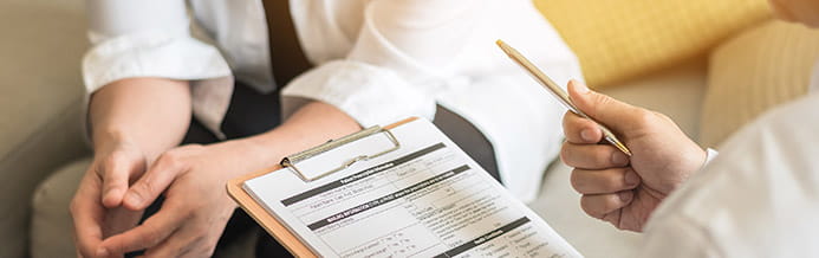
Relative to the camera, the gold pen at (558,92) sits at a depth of 117.6 cm.
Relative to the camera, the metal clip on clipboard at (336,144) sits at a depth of 124.4 cm.
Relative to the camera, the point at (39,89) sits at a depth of 171.3 cm.
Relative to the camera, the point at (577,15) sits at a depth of 171.2 cm.
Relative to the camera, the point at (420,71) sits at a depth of 147.1 cm.
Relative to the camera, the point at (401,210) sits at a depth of 118.2 cm.
